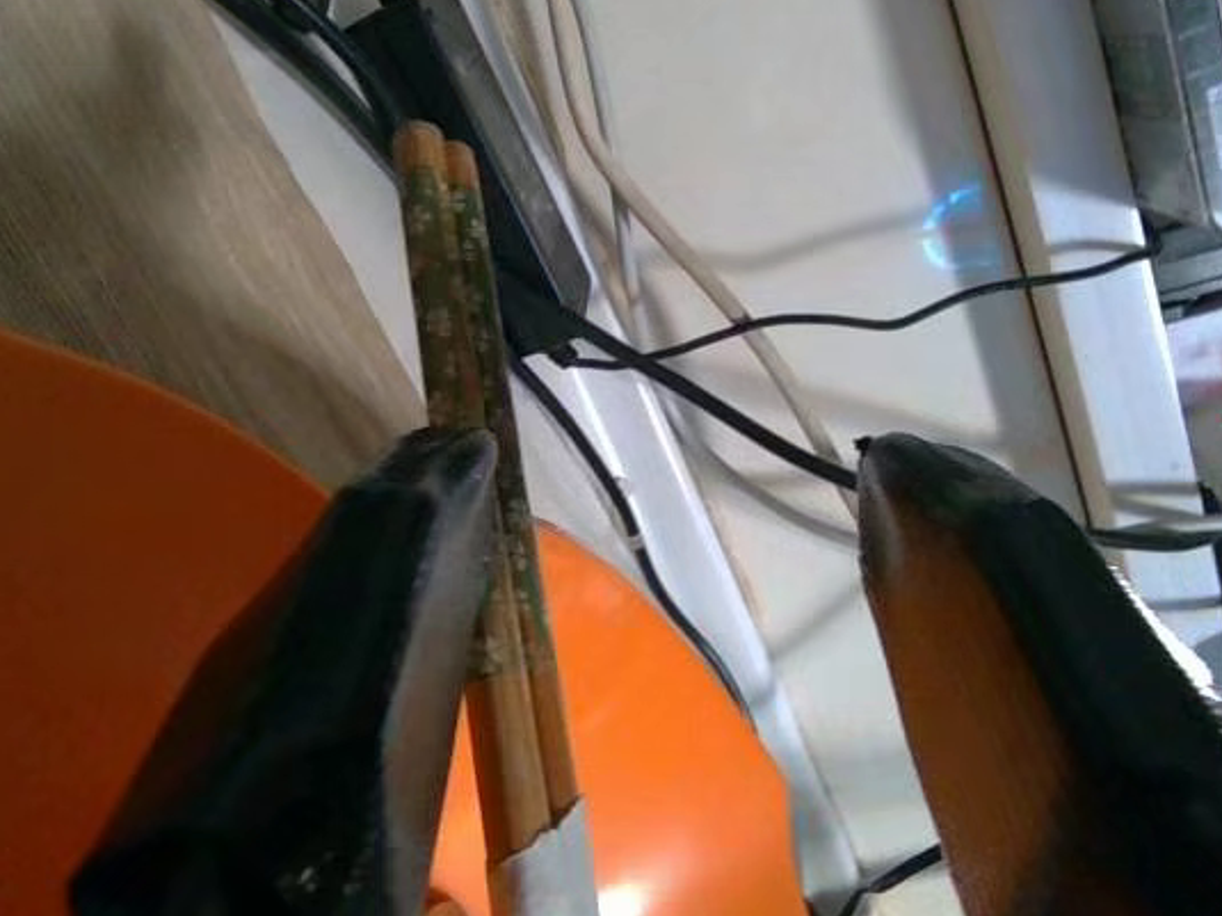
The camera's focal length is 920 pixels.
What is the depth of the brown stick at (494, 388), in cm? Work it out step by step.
Actual size: about 9.2 cm
Opposite edges: (455, 141), (563, 811)
Size in the image = sqrt((563 - 455)^2 + (811 - 141)^2) = 679 px
Depth = focal length * actual size / size in the image = 920 * 9.2 / 679 = 12.5 cm
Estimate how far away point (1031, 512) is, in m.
0.075
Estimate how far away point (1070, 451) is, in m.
0.408
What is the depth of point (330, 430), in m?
0.215
